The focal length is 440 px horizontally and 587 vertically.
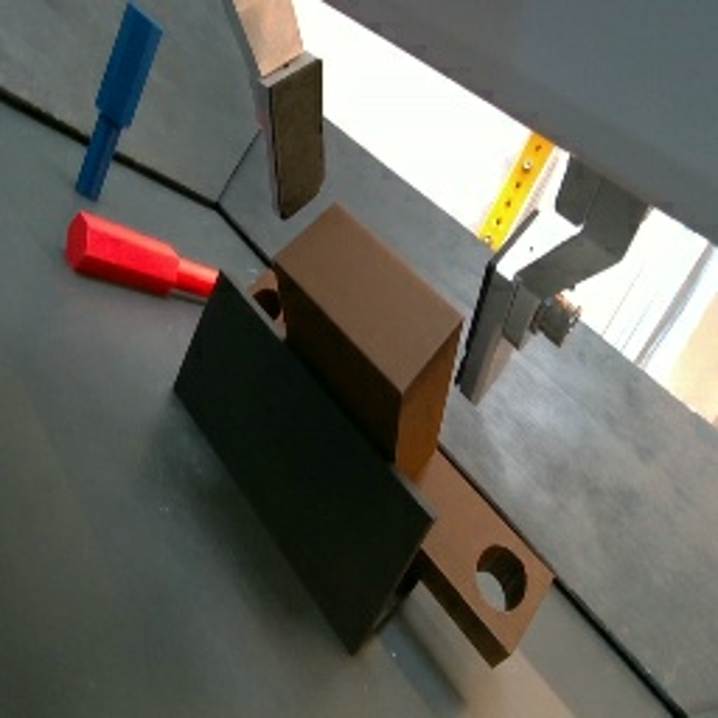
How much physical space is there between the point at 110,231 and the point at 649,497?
16.42 inches

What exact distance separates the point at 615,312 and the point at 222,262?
0.45 m

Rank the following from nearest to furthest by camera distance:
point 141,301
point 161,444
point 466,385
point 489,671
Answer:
point 466,385 < point 161,444 < point 489,671 < point 141,301

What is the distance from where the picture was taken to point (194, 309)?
0.921ft

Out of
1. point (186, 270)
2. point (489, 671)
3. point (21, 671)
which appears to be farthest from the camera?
point (186, 270)

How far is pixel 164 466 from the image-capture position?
16.3cm

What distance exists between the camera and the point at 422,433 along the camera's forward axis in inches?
6.50

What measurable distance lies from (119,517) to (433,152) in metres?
0.61

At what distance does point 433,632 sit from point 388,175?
0.44 m

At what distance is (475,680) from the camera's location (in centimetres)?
18.7

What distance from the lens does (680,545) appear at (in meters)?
0.34

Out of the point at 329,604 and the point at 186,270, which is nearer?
the point at 329,604

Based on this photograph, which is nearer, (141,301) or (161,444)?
(161,444)

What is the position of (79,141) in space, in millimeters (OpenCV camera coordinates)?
(-240, -147, 386)

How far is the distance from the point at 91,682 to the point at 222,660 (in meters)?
0.03

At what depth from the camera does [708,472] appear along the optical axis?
36.9 cm

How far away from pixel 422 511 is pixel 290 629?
2.08 inches

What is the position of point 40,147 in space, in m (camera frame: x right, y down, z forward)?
(-0.226, -0.118, 0.317)

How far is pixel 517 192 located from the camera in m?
0.54

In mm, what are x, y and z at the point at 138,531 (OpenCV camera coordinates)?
(-66, 39, 135)

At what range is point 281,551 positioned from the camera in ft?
0.56

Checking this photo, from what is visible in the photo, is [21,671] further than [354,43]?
No

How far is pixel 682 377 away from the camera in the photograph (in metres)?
0.55
